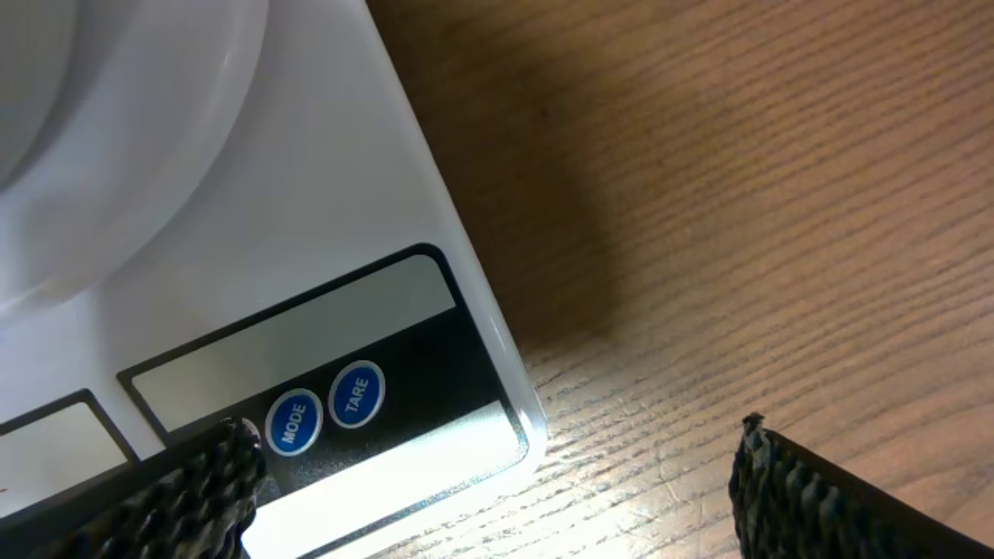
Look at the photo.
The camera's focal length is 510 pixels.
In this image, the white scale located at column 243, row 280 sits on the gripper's left.
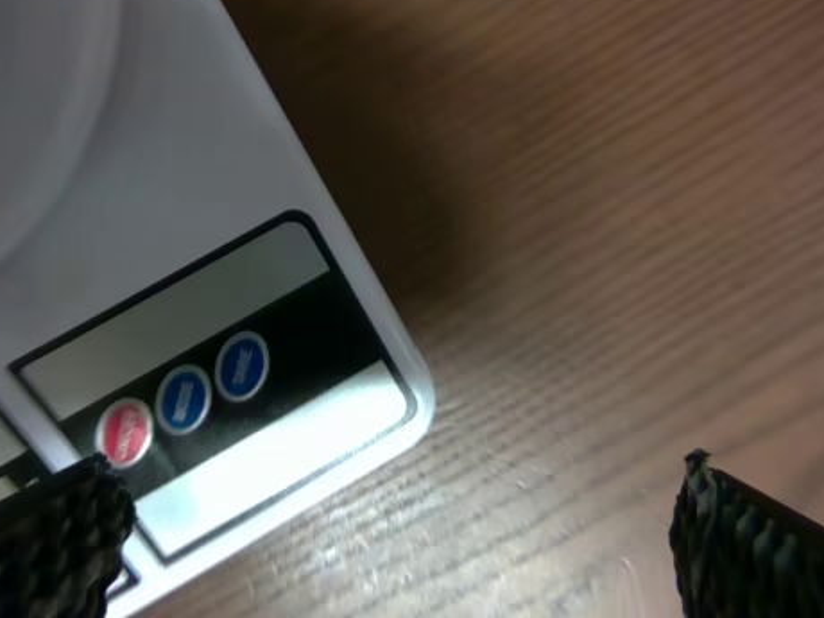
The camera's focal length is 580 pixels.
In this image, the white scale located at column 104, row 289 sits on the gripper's left.
